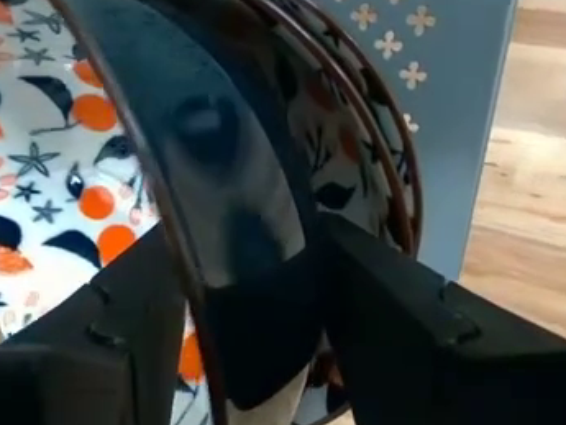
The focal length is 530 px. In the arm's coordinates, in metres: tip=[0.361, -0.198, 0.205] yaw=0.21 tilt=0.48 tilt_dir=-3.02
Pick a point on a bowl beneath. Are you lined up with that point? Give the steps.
Bowl beneath: pixel (360, 128)
Where the gripper would land: (406, 71)
Gap right in the picture ≈ 0.016 m (measured parallel to the ground, though from here the point appears left of the landing spot)
Gap up in the picture ≈ 0.020 m (measured parallel to the ground, though from here the point appears below the landing spot)
Picture right, in the arm's axes = (cos(yaw), sin(yaw)) = (cos(0.21), sin(0.21)) = (0.978, 0.208)
Picture up, in the arm's axes = (-sin(yaw), cos(yaw)) = (-0.208, 0.978)
Move = gap right × picture right + gap up × picture up = 0.016 × (0.978, 0.208) + 0.020 × (-0.208, 0.978) = (0.011, 0.023) m
Goal = tip + move = (0.361, -0.198) + (0.011, 0.023) = (0.372, -0.175) m
Length of the move = √(0.011² + 0.023²) = 0.025 m
Lined up (within 0.02 m)? 0.025 ≥ 0.02, so no
